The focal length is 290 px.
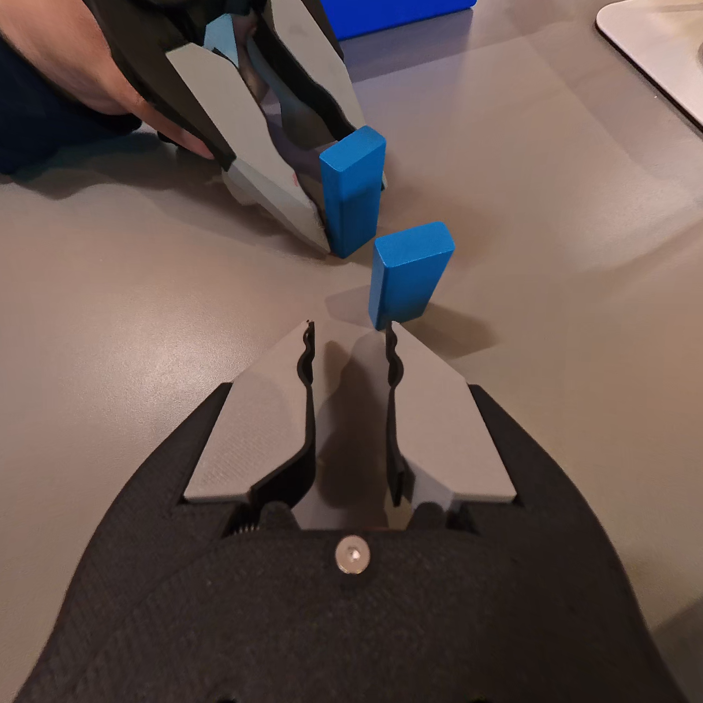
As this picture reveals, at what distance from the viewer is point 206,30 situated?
13.7 centimetres

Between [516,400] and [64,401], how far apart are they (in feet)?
0.785

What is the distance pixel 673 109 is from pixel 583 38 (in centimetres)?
10.2

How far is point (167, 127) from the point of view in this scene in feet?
0.511

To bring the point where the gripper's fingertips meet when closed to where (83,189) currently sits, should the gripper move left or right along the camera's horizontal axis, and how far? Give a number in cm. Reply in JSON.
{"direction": "left", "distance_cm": 18.7}

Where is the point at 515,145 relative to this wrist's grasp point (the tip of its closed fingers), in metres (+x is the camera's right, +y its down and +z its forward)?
(0.120, -0.135, 0.062)

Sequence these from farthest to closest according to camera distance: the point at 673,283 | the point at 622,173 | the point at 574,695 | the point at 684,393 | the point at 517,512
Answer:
the point at 622,173 → the point at 673,283 → the point at 684,393 → the point at 517,512 → the point at 574,695

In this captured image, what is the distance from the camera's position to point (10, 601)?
5.04 inches

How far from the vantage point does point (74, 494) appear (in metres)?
0.142

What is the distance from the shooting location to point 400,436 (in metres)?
0.075

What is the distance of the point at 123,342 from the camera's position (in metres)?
0.168

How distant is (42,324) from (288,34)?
20.5cm

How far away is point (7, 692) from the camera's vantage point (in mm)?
118

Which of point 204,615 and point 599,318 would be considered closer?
point 204,615

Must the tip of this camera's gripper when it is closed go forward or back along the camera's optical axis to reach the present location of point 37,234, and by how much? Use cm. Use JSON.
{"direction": "forward", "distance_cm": 4.1}

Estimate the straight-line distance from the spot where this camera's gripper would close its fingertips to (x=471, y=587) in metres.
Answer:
0.120

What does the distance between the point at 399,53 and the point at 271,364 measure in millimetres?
307

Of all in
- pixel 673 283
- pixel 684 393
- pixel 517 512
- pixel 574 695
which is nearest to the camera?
pixel 574 695

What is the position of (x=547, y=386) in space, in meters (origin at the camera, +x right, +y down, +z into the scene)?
(0.104, 0.019, 0.157)

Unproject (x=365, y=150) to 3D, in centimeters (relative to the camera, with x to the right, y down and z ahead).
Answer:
(0.6, -8.9, 13.1)

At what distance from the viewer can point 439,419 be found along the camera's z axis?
0.081 m

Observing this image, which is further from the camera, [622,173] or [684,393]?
[622,173]

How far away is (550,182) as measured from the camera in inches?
7.98

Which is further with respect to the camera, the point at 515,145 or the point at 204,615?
the point at 515,145

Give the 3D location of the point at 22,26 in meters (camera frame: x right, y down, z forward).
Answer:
(-0.163, -0.161, 0.146)

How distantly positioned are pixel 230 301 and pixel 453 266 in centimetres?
13.7

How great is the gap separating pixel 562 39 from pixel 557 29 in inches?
0.57
